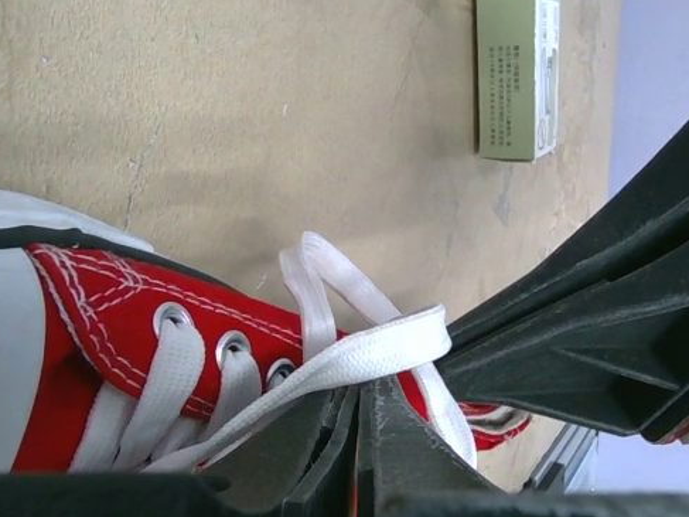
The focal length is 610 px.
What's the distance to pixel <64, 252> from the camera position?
It's 106 mm away.
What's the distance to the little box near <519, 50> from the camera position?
It's 314 mm away.
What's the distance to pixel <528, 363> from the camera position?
It's 166 mm away.
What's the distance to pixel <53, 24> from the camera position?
It's 141 mm away.
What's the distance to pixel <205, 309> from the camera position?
It's 125 mm away.
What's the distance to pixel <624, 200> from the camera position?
It's 170 mm away.
